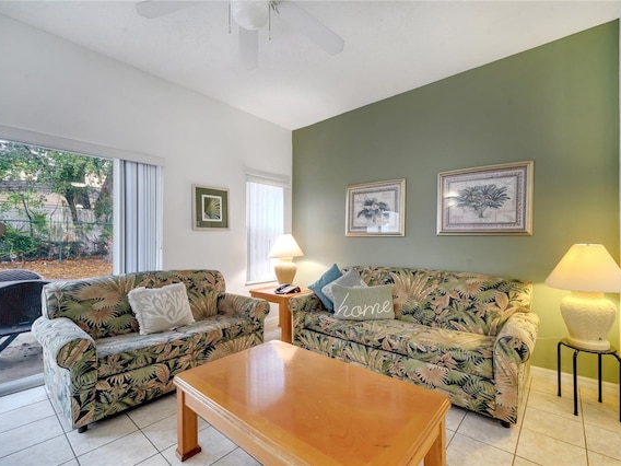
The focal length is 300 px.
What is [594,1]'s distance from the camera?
6.36 feet

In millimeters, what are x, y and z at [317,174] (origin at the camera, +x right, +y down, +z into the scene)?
(110, -796, 4098)

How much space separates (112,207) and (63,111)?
2.77 feet

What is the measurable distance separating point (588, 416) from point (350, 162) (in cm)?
310

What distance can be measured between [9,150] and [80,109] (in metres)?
0.59

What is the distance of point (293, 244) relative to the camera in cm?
388

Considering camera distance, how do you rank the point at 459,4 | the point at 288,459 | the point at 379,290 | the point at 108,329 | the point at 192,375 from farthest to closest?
the point at 379,290
the point at 108,329
the point at 459,4
the point at 192,375
the point at 288,459

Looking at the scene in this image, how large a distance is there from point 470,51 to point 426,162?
3.30ft

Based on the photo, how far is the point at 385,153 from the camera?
3415 millimetres

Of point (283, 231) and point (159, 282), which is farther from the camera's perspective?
point (283, 231)

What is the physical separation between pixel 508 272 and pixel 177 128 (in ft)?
11.6

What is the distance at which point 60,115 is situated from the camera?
8.38 feet

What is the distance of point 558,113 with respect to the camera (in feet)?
7.69

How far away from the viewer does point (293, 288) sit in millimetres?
3468

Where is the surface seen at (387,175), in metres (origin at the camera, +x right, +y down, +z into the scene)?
(0.89, -0.66, 3.39)

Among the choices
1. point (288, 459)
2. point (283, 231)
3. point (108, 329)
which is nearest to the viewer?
point (288, 459)

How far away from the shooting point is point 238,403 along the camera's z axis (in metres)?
1.38

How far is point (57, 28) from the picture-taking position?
2.43m

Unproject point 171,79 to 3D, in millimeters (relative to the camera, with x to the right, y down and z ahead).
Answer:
(-1397, -1553, 3125)

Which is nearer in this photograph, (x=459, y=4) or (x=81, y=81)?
(x=459, y=4)

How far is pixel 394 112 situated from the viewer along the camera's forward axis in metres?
3.32

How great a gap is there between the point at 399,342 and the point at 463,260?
1.14 metres

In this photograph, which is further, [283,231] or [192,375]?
[283,231]
